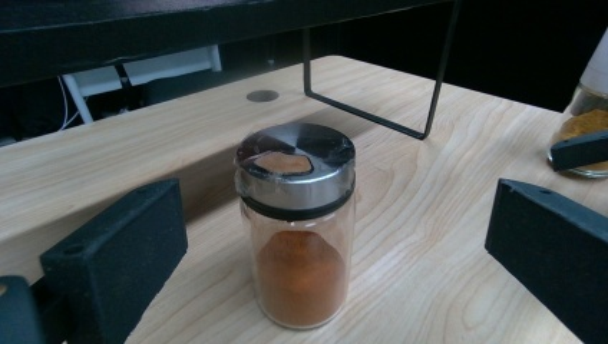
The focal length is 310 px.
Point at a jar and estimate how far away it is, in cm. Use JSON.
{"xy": [298, 230], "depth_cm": 11.7}
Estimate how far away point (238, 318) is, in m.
0.159
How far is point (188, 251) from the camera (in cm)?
19.4
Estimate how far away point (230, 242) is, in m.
0.200
